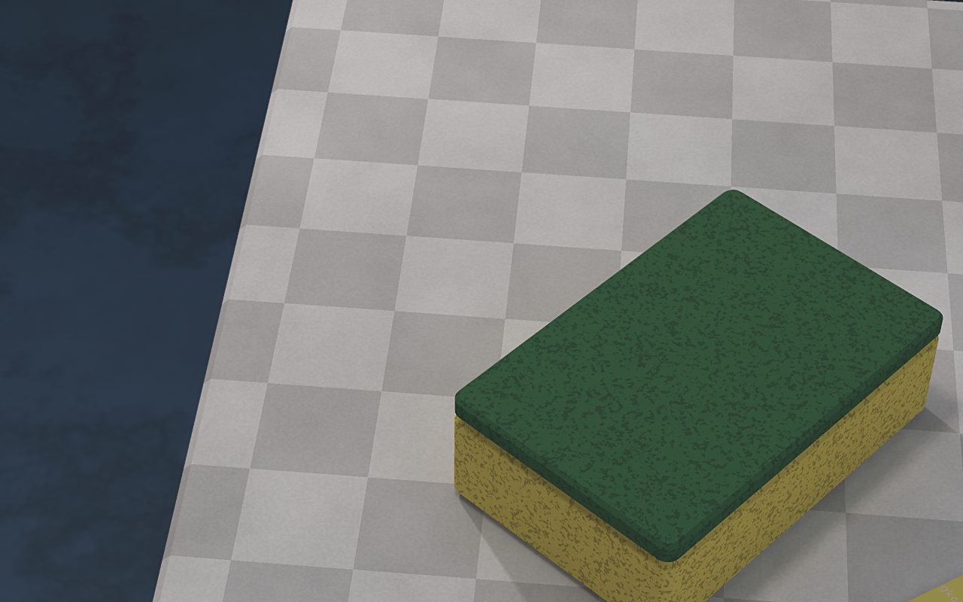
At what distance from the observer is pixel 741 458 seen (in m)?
0.538

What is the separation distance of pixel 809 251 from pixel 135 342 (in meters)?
0.946

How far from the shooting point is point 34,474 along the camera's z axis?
1406 mm

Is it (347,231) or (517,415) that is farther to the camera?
(347,231)

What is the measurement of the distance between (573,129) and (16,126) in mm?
1021

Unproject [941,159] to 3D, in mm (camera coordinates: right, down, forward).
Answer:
(127, -39, 662)

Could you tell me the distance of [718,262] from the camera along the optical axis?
583mm

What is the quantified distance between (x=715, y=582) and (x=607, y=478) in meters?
0.038

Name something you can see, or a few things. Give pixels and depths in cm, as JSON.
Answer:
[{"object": "sponge", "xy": [694, 404], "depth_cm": 55.0}]

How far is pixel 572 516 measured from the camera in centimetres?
53.9

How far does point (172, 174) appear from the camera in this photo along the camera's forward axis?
5.239 feet

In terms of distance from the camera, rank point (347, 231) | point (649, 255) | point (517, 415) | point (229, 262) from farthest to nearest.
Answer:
point (229, 262)
point (347, 231)
point (649, 255)
point (517, 415)

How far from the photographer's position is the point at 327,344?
608 mm

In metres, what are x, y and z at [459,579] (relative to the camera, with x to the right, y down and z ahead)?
(-0.005, 0.064, 0.554)

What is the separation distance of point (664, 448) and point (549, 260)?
0.341ft

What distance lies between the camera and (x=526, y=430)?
21.38 inches

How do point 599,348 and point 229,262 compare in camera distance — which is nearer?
point 599,348

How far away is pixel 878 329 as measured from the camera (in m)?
0.568
